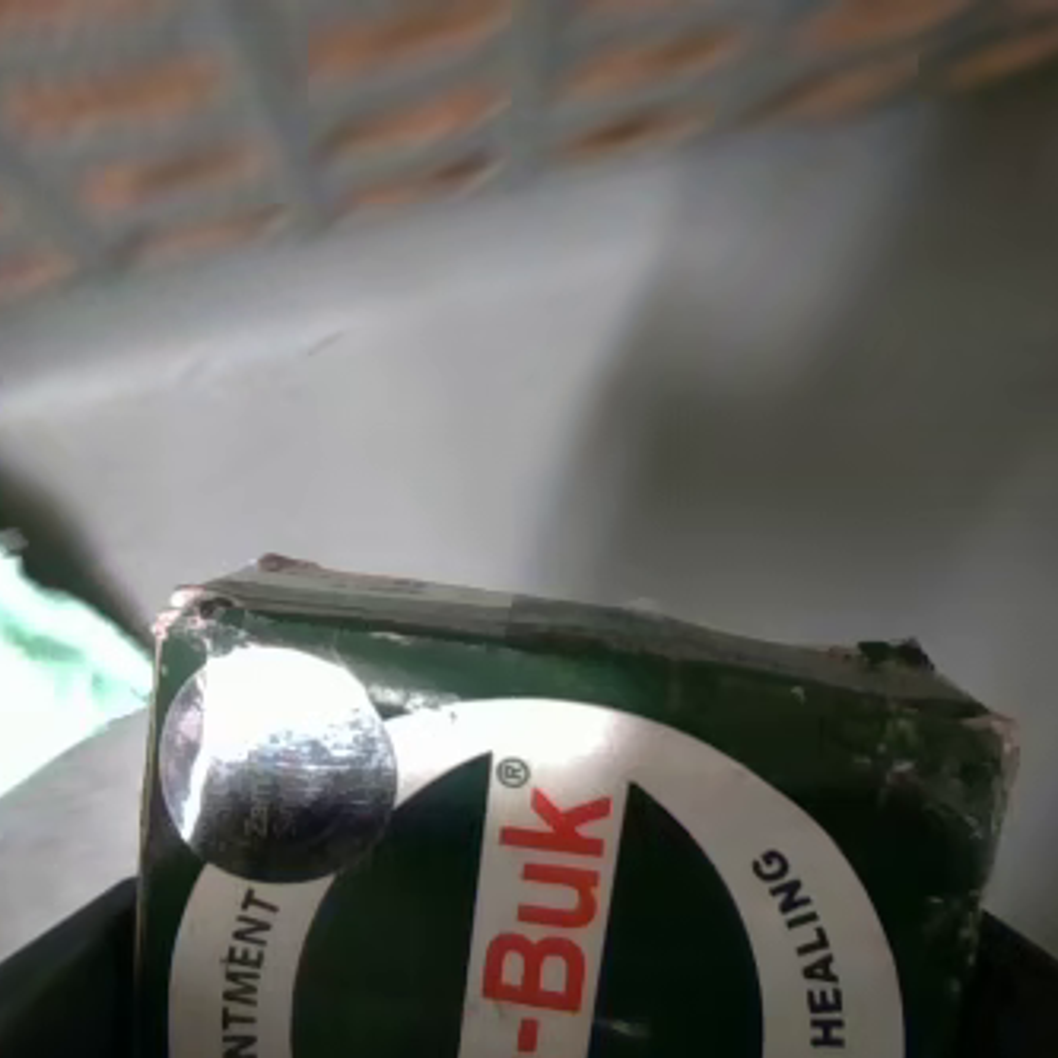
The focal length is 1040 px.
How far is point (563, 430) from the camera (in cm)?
20.1
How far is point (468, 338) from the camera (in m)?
0.20
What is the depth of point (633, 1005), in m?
0.07
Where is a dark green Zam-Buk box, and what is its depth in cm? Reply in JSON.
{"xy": [570, 843], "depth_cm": 7.3}
